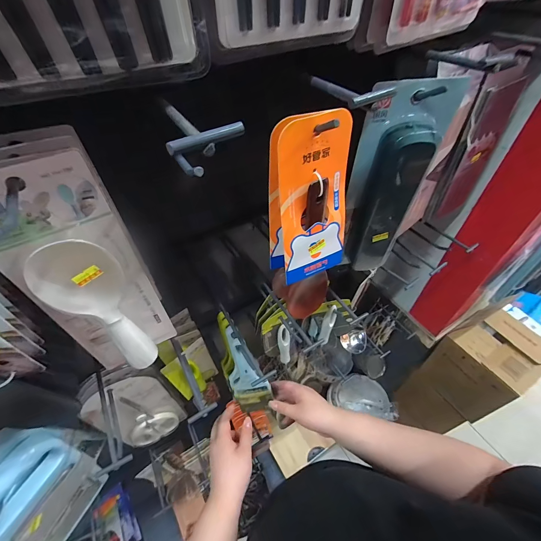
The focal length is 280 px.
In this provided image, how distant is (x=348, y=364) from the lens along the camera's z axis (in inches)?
50.39

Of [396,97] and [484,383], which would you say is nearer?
[396,97]

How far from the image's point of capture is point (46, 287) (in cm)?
24.1

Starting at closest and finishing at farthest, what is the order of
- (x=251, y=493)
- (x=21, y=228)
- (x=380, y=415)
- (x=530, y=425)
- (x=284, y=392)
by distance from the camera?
1. (x=21, y=228)
2. (x=284, y=392)
3. (x=251, y=493)
4. (x=380, y=415)
5. (x=530, y=425)

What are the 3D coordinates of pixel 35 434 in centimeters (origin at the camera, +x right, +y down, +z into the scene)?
(-32.9, 22.9, 39.7)

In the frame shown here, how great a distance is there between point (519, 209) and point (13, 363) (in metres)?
0.900

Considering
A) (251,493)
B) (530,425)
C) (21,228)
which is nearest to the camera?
(21,228)

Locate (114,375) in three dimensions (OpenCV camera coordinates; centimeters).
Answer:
(-24.7, 16.6, 44.8)

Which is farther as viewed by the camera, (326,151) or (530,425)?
(530,425)

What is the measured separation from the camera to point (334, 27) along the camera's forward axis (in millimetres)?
198

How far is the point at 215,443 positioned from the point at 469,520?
361mm

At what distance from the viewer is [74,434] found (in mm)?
470

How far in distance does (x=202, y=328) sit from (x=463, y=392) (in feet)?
2.708

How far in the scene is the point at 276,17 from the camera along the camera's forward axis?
17.4cm

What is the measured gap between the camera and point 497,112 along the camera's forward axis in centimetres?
41.9

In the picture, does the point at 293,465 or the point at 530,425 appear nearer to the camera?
the point at 293,465

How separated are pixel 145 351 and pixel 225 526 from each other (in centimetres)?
27.7

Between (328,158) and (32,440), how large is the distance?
1.721 feet

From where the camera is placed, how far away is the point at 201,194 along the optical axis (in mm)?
562

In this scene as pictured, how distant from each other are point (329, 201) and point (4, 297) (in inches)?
12.22

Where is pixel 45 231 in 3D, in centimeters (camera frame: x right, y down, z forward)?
(-18.2, -3.2, 22.9)

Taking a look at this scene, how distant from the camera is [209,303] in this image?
0.596 metres

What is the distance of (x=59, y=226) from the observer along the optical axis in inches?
9.18
